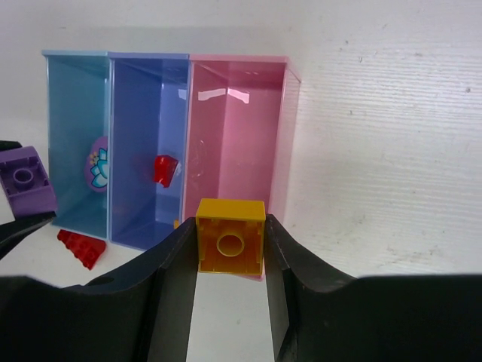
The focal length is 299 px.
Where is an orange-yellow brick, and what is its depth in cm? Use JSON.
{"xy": [231, 227], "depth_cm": 14.0}
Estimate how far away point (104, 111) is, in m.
0.336
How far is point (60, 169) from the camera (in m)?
0.294
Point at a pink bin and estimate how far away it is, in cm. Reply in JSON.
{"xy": [234, 128], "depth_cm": 29.0}
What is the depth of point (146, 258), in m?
0.092
